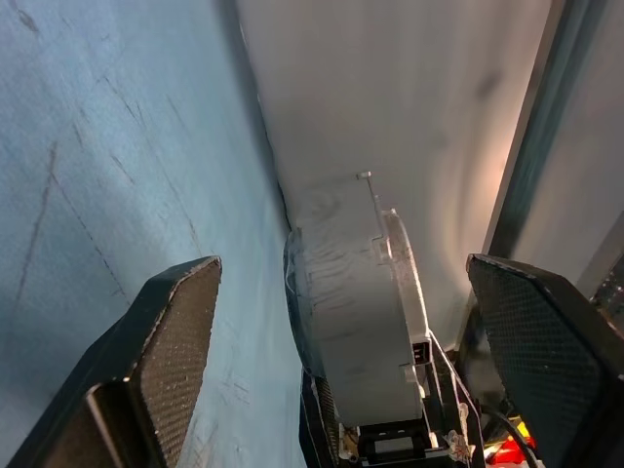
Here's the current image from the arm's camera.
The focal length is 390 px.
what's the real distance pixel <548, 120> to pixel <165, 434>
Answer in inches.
28.2
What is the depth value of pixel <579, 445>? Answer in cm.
6.6
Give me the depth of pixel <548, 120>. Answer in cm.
61.4
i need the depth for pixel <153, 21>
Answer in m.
0.259
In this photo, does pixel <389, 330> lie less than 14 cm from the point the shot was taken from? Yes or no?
Yes.
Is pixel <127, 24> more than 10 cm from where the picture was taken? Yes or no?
Yes.
